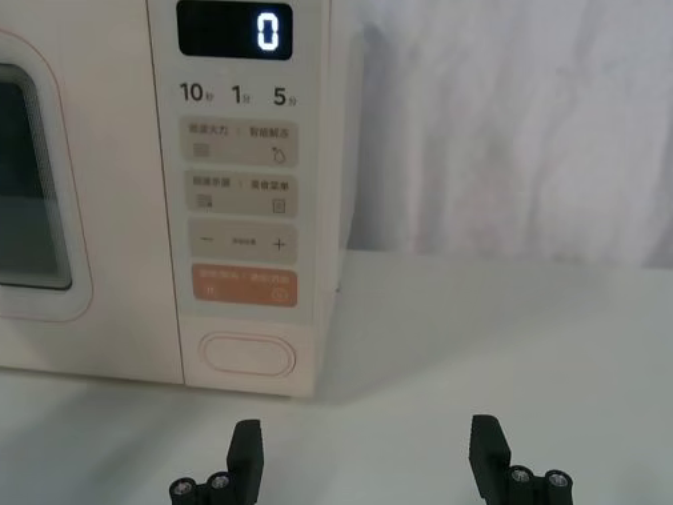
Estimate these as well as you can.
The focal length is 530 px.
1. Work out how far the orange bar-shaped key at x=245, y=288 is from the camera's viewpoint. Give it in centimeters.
28.8 cm.
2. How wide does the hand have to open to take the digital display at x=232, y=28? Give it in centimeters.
2.4 cm.
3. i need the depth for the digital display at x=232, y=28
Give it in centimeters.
23.2 cm.
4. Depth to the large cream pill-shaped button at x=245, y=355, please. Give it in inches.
12.1 in.
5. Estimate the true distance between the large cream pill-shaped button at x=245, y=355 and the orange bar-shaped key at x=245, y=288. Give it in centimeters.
4.5 cm.
